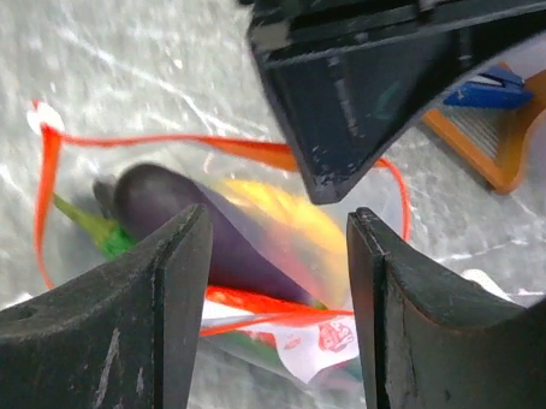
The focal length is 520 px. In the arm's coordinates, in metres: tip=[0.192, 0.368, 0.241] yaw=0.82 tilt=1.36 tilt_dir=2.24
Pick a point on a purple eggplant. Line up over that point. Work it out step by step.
Purple eggplant: pixel (152, 194)
Spot straight below the gripper: (79, 314)
Gap right in the image ≈ 0.002 m
Gap up in the image ≈ 0.045 m
Image right, in the arm's axes = (cos(yaw), sin(yaw)) = (cos(0.82), sin(0.82)) = (0.682, 0.731)
Image up, in the arm's axes = (-sin(yaw), cos(yaw)) = (-0.731, 0.682)
Move = gap right × image right + gap up × image up = 0.002 × (0.682, 0.731) + 0.045 × (-0.731, 0.682) = (-0.032, 0.032) m
Goal = tip + move = (0.192, 0.368) + (-0.032, 0.032) = (0.160, 0.400) m
Distance to move = √((-0.032)² + 0.032²) = 0.045 m
Lined up before moving (within 0.02 m)? 0.045 ≥ 0.02, so no
